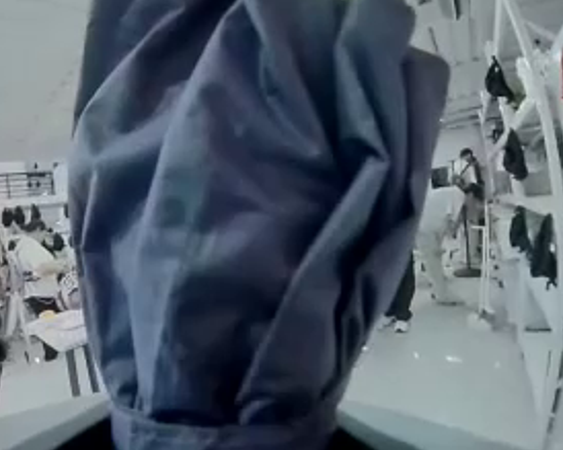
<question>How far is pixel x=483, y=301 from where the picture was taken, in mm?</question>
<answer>Maybe 2379 mm.</answer>
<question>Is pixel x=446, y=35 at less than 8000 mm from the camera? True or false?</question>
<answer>true</answer>
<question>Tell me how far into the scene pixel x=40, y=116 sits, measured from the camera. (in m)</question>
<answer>Close to 3.031 m.</answer>
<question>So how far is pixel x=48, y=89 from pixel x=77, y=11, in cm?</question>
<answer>Close to 126.0 cm.</answer>
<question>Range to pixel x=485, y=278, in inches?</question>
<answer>Roughly 93.5 in from the viewpoint.</answer>
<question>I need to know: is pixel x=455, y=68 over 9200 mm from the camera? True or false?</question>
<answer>false</answer>
